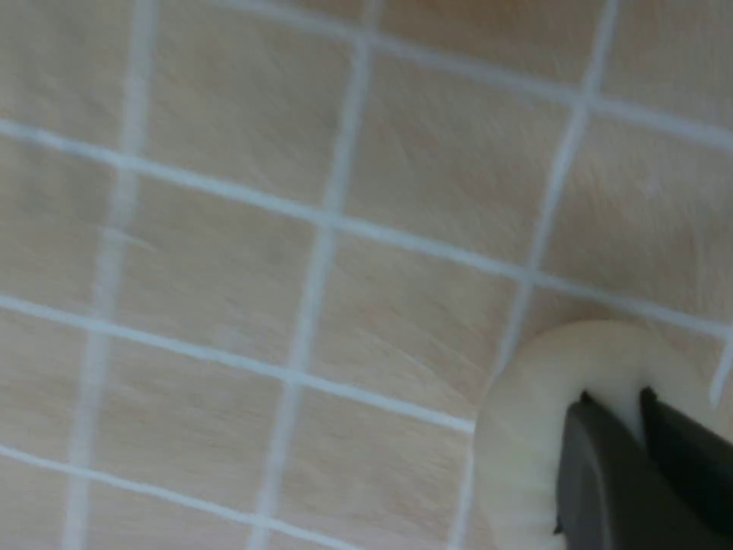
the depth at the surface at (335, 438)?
176 millimeters

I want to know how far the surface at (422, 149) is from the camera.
161 millimeters

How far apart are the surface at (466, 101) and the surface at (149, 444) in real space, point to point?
116 millimeters

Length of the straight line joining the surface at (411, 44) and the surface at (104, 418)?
119 millimeters

